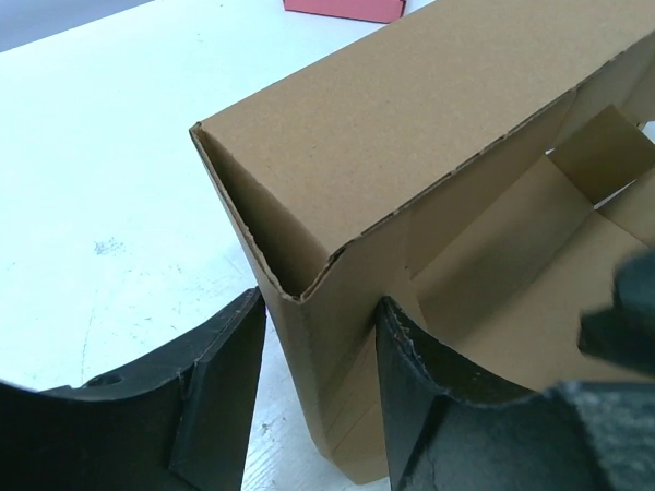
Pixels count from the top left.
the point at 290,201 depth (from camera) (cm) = 10.8
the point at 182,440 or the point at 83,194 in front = point at 182,440
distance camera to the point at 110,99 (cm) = 37.4
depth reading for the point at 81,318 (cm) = 26.8
